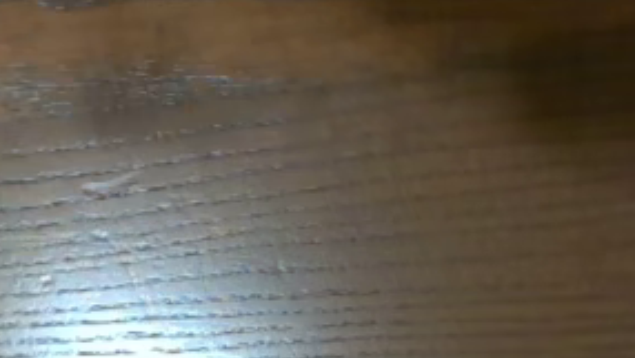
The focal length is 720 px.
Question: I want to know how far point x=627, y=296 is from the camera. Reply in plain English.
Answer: It's roughly 16.6 cm from the lens.

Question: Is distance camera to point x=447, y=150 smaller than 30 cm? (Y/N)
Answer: Y

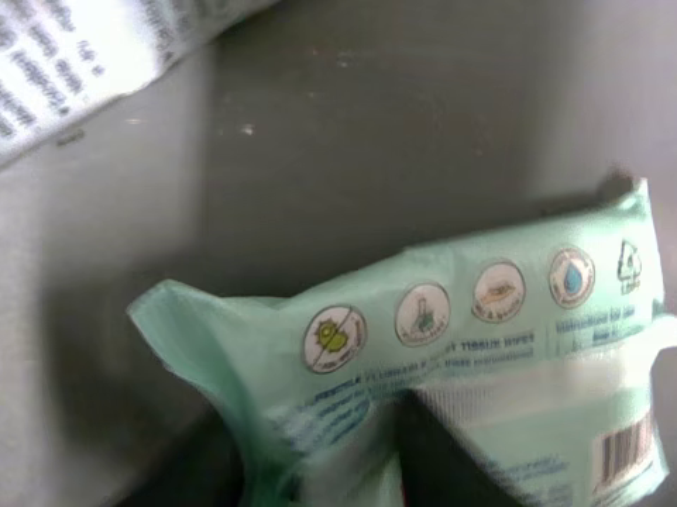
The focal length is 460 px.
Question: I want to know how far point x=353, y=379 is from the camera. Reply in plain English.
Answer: It's roughly 8.1 cm from the lens.

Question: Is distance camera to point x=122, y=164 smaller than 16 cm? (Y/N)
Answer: Y

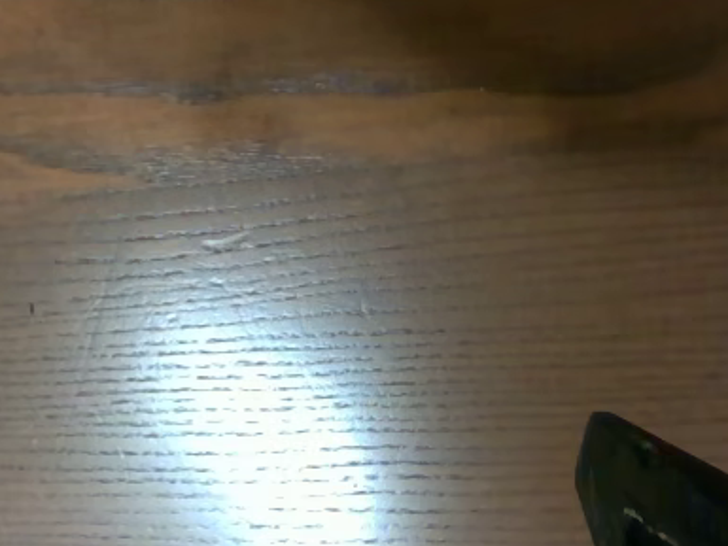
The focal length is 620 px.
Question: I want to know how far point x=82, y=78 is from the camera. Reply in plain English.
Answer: It's roughly 14.6 cm from the lens.

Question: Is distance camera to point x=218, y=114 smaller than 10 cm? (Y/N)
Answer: N

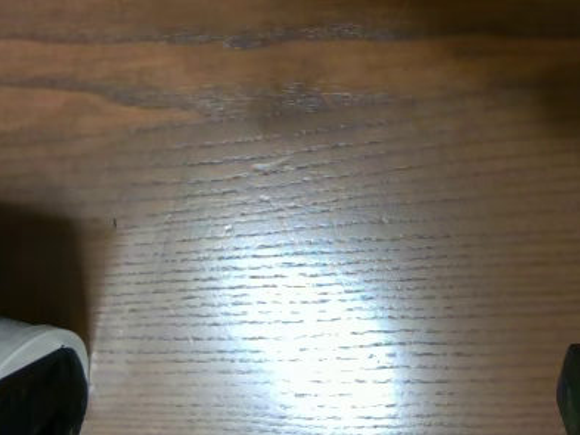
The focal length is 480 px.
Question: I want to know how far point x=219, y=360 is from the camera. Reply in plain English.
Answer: It's roughly 18.6 cm from the lens.

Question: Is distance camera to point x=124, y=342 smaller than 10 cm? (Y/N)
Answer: N

